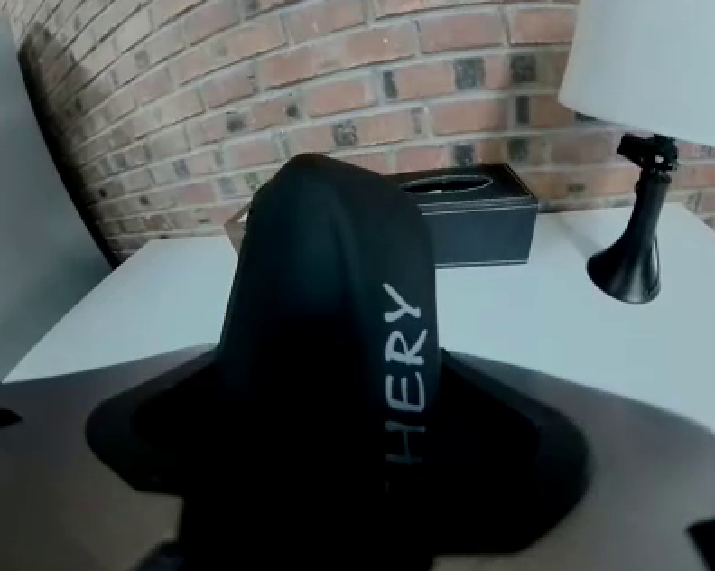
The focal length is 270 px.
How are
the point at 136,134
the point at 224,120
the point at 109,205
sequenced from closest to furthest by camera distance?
the point at 224,120 < the point at 136,134 < the point at 109,205

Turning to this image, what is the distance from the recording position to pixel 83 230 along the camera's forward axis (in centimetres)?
56.2

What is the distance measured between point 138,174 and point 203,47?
0.373 metres

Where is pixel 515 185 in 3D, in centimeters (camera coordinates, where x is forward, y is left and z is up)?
(30.0, -20.1, 11.6)

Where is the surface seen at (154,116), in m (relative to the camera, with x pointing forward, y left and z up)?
(0.389, 0.415, 0.322)

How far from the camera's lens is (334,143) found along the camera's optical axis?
0.388 m

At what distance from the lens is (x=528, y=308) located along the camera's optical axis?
29.0 cm

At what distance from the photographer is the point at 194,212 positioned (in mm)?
545

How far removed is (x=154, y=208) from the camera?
56.4cm

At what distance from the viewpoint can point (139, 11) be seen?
0.235m

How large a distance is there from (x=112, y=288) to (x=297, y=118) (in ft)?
1.811

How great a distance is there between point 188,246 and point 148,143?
0.255 meters

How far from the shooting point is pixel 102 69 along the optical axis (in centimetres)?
31.4

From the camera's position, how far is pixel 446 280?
1.143ft

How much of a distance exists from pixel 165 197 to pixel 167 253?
5.37 inches

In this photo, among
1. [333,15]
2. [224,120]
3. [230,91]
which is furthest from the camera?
[224,120]

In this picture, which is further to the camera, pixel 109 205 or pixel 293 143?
pixel 109 205

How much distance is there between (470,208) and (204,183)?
0.504m

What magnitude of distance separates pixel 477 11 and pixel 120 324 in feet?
2.449

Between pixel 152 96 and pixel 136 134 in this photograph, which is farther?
pixel 136 134

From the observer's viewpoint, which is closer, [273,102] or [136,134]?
[273,102]

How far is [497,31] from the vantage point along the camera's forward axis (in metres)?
0.235

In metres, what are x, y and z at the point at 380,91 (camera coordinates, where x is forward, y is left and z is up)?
(0.320, -0.037, 0.272)
